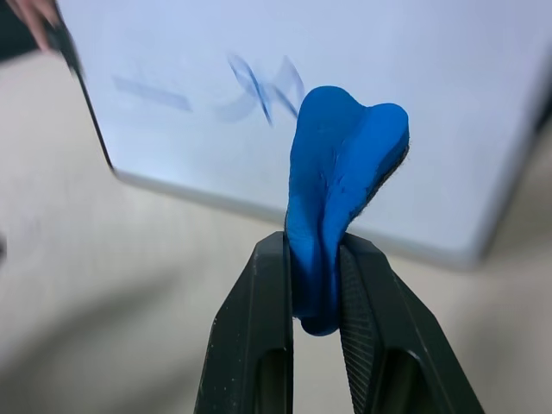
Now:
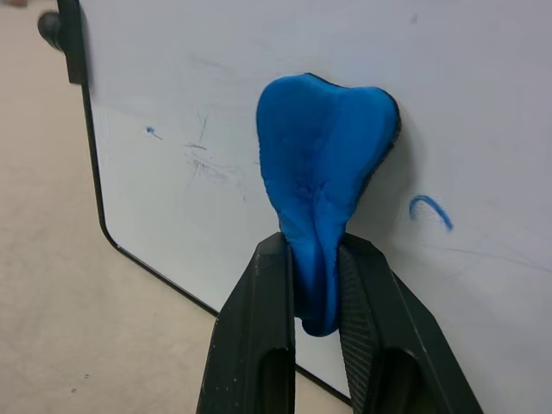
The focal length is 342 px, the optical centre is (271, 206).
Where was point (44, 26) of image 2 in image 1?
[62, 41]
